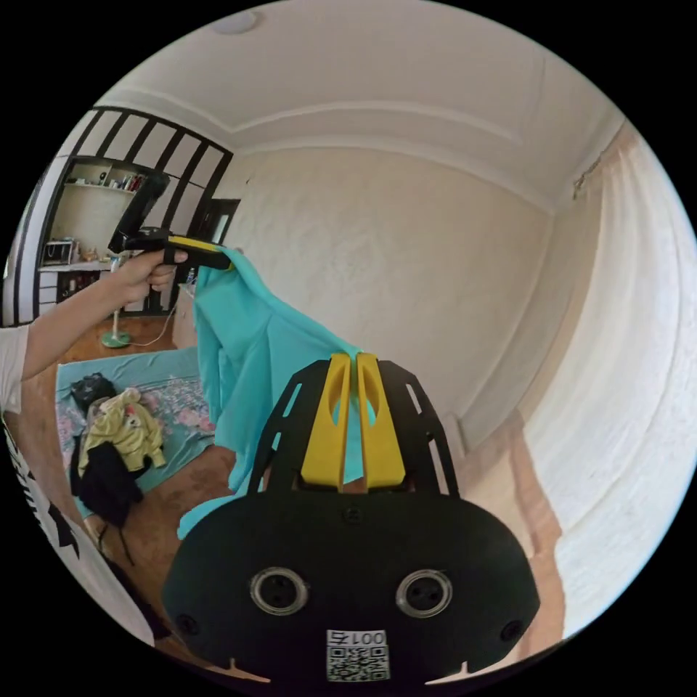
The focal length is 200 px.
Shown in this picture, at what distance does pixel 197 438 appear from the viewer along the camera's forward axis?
100.6 centimetres

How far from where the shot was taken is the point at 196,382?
4.573 ft

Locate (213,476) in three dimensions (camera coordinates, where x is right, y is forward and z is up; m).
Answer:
(-0.759, 0.857, -0.666)

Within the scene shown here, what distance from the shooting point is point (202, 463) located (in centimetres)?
89.3

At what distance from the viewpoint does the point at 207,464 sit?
2.962 feet

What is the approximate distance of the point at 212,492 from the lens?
76.6 centimetres

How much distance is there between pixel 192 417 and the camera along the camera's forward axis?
1110 mm

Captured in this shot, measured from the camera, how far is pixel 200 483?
0.78 metres

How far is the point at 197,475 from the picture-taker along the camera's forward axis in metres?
0.81

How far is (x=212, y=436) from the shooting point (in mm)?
1079
